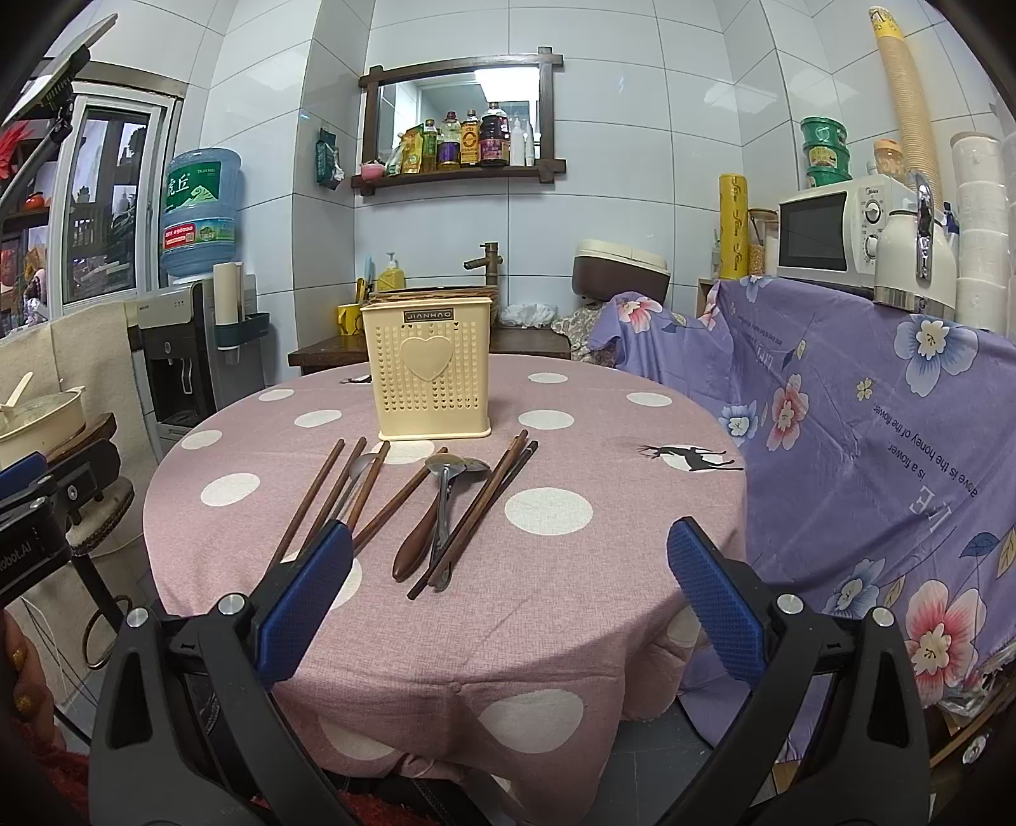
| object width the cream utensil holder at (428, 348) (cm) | 12.9 |
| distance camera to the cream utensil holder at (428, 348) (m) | 0.406 |
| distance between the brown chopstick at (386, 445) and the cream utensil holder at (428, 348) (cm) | 11.6 |
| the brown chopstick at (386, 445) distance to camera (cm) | 41.4 |
